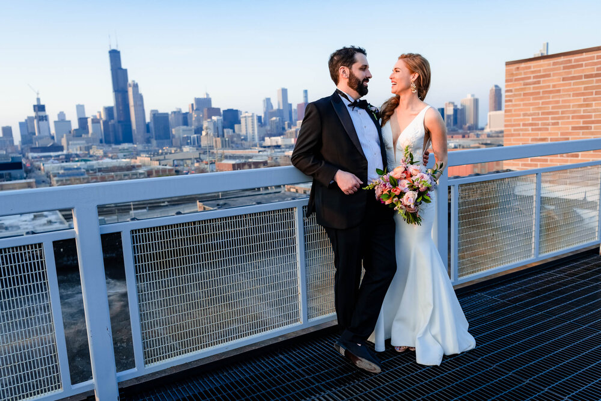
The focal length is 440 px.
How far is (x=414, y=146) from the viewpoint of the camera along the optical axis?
104 inches

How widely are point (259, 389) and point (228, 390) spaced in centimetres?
17

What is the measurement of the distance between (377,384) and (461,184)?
175 centimetres

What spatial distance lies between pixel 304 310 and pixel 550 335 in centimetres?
159

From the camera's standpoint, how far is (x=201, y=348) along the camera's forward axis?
8.27 ft

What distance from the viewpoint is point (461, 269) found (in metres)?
3.62

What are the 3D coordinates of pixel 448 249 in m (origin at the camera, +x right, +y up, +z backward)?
(1.20, -0.39, -3.58)

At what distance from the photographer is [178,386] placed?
2451 millimetres

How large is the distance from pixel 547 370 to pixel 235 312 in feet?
5.79

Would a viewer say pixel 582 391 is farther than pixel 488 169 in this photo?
No

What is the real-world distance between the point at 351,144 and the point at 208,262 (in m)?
1.02

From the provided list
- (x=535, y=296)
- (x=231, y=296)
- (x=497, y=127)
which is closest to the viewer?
(x=231, y=296)

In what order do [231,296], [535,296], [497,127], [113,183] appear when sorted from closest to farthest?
[113,183], [231,296], [535,296], [497,127]

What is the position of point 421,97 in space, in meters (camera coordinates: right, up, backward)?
(0.74, 0.64, -2.74)

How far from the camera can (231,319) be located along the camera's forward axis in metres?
2.60

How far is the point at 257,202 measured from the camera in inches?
103

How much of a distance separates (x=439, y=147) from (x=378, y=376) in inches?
54.8

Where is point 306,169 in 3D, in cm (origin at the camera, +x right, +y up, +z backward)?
(4, 17, -248)

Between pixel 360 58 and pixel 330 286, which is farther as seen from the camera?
pixel 330 286

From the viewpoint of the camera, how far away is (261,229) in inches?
103

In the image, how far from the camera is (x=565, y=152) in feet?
13.0

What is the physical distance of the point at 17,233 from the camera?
2.03 m

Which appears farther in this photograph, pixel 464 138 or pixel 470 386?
pixel 464 138
